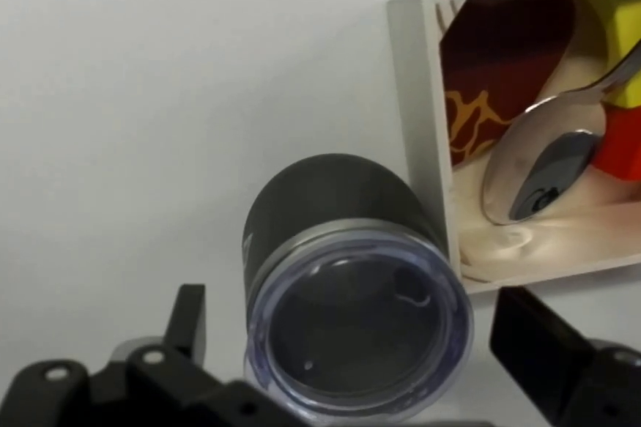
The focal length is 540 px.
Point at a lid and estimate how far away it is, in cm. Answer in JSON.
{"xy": [361, 323], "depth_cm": 19.6}
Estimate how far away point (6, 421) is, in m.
0.09
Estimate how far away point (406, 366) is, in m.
0.20
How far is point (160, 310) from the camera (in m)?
0.33
